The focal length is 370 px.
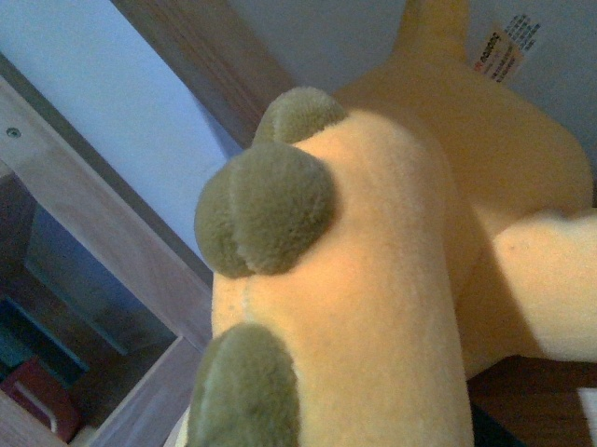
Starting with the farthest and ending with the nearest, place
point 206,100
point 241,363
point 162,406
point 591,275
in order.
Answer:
point 162,406 → point 206,100 → point 591,275 → point 241,363

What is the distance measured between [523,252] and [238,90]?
7.35 inches

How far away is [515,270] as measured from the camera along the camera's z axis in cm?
10.3

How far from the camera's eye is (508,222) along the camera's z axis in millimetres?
110

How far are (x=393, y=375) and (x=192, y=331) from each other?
0.40 metres

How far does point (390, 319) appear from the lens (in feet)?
0.22

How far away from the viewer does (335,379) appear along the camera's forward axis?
6.2 centimetres

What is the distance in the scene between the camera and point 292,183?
0.07 m

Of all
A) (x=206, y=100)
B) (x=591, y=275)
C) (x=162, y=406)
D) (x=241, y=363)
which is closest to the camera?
(x=241, y=363)

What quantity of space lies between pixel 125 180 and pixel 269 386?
461mm

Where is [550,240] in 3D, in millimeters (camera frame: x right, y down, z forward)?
(69, 4, 101)

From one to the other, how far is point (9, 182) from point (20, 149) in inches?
1.45

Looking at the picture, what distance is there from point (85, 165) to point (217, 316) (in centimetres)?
42.4

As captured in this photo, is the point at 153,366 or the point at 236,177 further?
the point at 153,366

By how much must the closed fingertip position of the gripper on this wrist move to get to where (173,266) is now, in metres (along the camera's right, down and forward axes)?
(-0.157, 0.024, 0.342)

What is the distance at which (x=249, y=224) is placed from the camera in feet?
0.22

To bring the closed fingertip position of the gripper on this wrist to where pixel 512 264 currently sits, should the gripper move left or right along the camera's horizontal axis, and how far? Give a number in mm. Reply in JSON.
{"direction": "right", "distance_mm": 52}

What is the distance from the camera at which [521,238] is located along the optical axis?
0.344 feet

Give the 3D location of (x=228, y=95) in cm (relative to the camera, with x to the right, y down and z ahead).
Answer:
(-4.3, -8.1, 22.6)

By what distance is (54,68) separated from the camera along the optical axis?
0.41 metres

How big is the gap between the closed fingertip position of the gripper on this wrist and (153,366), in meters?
0.36

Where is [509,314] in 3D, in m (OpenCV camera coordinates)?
(0.060, 0.025, 0.104)

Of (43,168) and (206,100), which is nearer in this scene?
(206,100)

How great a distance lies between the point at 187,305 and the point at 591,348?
0.40 m

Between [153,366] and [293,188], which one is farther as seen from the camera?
[153,366]

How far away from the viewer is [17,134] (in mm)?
396

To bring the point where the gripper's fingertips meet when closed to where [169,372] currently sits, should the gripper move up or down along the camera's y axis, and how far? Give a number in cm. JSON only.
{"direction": "down", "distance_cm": 13.6}
